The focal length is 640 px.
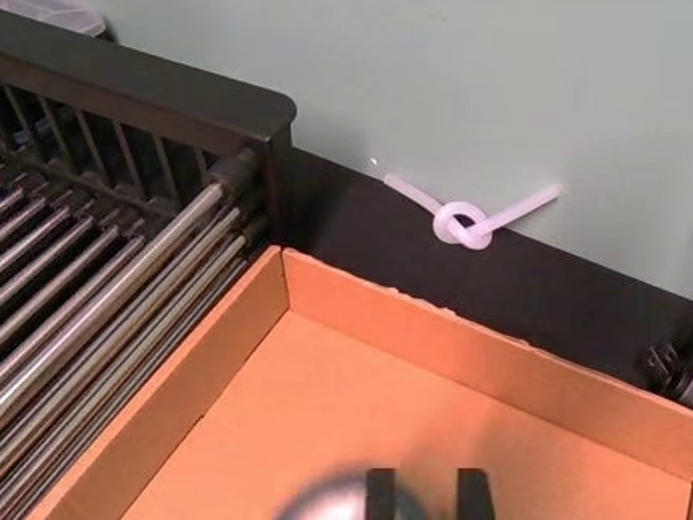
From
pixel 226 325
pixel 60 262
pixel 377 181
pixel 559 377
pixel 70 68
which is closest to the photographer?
pixel 559 377

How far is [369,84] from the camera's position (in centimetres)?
33.3

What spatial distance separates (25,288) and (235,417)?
0.405 feet

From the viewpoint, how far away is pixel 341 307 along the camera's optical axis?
0.280 metres

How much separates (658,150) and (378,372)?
15.2cm

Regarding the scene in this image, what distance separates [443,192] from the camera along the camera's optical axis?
13.79 inches

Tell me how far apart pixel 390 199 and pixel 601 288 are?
0.124 meters

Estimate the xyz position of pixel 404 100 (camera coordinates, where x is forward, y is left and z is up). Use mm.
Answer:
(326, -30, 80)

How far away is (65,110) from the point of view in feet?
1.091

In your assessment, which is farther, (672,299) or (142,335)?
(672,299)

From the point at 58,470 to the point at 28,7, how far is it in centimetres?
32.1

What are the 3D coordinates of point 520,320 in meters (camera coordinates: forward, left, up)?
(0.294, -0.082, -0.029)

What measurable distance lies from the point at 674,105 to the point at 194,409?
227 mm

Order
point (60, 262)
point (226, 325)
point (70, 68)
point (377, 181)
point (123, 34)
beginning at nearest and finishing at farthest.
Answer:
point (226, 325) → point (70, 68) → point (60, 262) → point (377, 181) → point (123, 34)

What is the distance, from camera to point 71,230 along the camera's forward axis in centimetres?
32.9

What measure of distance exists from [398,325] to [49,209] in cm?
20.1

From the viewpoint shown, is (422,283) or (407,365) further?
(422,283)

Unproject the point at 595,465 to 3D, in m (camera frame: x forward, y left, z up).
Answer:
(0.240, -0.099, -0.082)

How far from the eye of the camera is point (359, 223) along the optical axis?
34.6 cm

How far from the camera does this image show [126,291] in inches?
8.50

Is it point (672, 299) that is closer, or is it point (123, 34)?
point (672, 299)

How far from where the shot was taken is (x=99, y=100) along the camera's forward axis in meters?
0.290

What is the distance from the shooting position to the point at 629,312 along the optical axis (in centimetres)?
29.3
